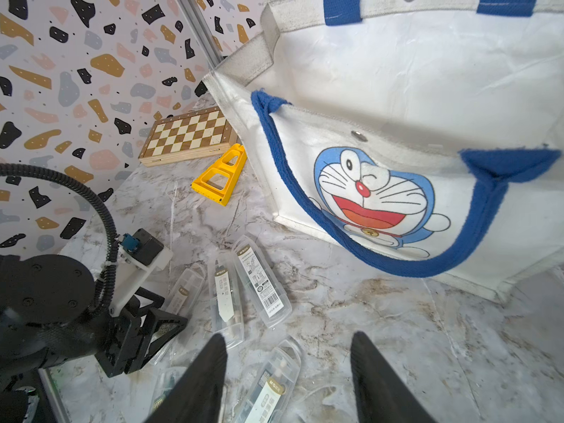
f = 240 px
Out of the spot at pixel column 335, row 19 and the spot at pixel column 154, row 366, closest to the camera is the spot at pixel column 335, row 19.
In this image, the depth of the spot at pixel column 493, row 113 is roughly 25 centimeters.
The distance separating the white canvas bag at column 431, row 92 and the spot at pixel column 222, row 193 is roughly 36 centimeters.
Of the two, the spot at pixel column 256, row 295 and the spot at pixel column 280, row 385, the farther is the spot at pixel column 256, row 295.
